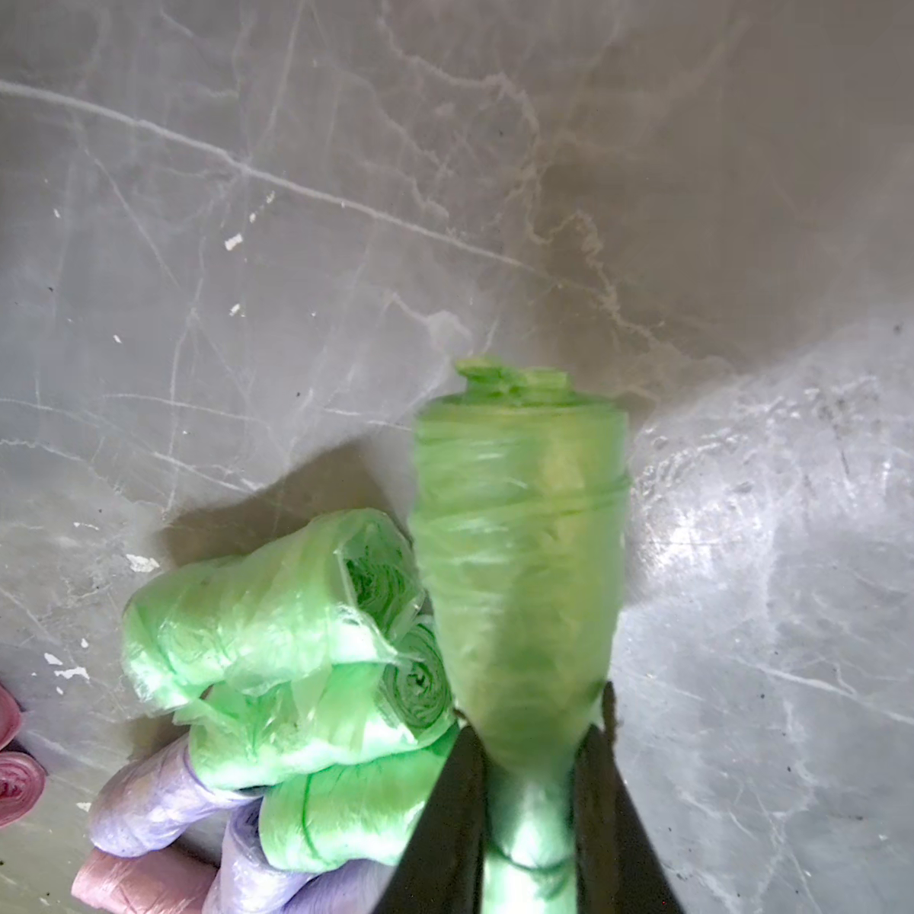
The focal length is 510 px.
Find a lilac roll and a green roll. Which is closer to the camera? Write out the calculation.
Lilac roll: pixel (154, 797), depth ≈ 21.4 cm
Green roll: pixel (276, 614), depth ≈ 14.3 cm
Compare the depths: 14.3 < 21.4
Closer: green roll
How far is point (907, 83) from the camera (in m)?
0.096
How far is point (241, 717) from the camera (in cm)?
17.5
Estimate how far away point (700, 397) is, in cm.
12.7
